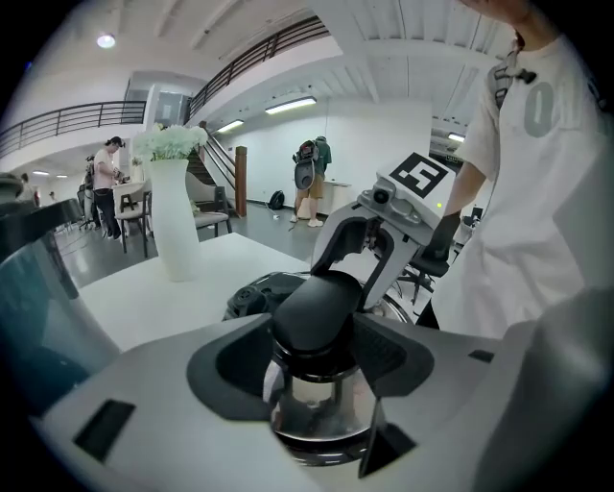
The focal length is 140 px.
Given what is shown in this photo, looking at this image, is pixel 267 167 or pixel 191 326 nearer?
pixel 191 326

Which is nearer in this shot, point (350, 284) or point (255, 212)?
point (350, 284)

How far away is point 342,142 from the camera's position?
94.95 inches

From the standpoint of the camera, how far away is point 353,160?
244.7 centimetres

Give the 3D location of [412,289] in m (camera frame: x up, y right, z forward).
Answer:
(-0.525, 1.202, 1.476)

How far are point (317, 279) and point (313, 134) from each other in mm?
3419

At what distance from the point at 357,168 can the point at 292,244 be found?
190.0cm

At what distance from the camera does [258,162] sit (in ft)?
11.430

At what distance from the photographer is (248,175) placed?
3.781m

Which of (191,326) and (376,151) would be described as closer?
(191,326)

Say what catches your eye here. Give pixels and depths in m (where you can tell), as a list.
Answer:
- white vase [173, 216]
- knob [316, 308]: 0.110 m

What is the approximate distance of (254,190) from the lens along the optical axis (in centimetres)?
386.7

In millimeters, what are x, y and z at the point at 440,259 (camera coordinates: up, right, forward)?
(-163, 1469, 1308)

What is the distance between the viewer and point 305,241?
2.008 meters

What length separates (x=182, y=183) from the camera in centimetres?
21.0

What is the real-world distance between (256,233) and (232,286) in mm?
1935

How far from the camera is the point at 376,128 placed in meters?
2.046

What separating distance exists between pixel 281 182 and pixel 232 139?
253.2 centimetres
